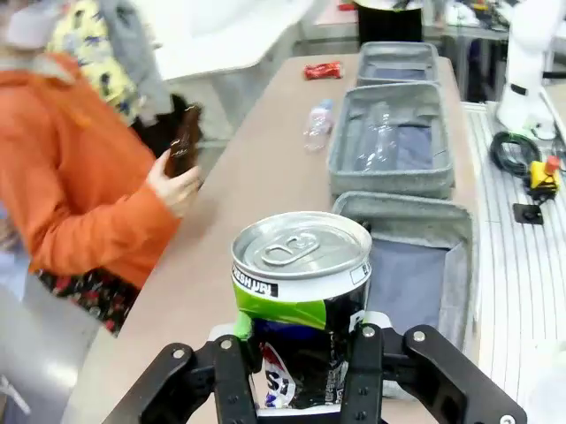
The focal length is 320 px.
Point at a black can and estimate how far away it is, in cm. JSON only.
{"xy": [301, 283], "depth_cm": 9.9}
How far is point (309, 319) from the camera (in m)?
0.102
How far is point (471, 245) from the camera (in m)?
0.427
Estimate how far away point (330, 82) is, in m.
0.914
